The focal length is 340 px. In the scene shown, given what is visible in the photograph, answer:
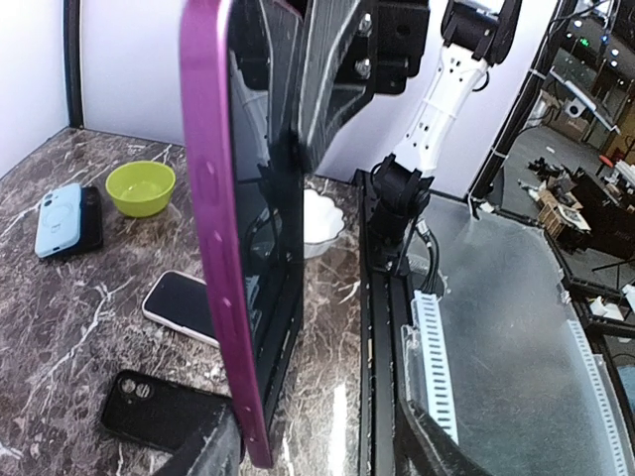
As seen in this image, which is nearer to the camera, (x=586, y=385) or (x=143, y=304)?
(x=143, y=304)

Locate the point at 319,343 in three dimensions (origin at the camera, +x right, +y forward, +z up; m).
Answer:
(0.013, 0.406, -0.128)

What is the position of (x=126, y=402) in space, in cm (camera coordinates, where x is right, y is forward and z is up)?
(-18.9, 29.0, -16.8)

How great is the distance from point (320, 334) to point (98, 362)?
0.888ft

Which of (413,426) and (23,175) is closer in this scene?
(413,426)

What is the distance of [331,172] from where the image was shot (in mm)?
771

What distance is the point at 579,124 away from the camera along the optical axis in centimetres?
392.5

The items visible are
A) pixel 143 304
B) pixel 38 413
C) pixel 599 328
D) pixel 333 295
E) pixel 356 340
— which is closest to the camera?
pixel 38 413

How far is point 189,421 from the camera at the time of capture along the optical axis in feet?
0.968

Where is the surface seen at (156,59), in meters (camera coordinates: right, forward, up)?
(-0.332, 0.618, 0.392)

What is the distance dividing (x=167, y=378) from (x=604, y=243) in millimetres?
3616

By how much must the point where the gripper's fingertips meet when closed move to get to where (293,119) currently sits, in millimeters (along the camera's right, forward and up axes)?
(-7, 2, 89)

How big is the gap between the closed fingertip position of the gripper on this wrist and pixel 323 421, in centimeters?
27.9

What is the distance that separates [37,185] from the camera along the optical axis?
482 mm

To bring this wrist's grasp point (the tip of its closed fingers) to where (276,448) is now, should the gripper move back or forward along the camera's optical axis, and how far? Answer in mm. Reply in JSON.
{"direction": "forward", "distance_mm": 205}

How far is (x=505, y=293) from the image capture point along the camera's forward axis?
556 millimetres

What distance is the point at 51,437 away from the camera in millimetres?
233

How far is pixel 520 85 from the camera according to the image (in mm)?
572

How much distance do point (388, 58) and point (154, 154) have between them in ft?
1.999

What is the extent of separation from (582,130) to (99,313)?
19.935ft

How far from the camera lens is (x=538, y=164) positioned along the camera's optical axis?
11.316 feet

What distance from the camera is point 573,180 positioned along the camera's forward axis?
9.245 feet

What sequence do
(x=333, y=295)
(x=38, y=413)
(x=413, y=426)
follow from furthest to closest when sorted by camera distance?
(x=333, y=295) → (x=38, y=413) → (x=413, y=426)

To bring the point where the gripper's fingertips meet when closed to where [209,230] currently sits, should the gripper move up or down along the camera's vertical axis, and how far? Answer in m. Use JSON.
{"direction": "up", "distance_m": 0.055}

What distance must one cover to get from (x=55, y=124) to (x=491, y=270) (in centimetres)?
103.0

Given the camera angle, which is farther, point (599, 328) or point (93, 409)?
point (599, 328)

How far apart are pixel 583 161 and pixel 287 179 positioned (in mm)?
6328
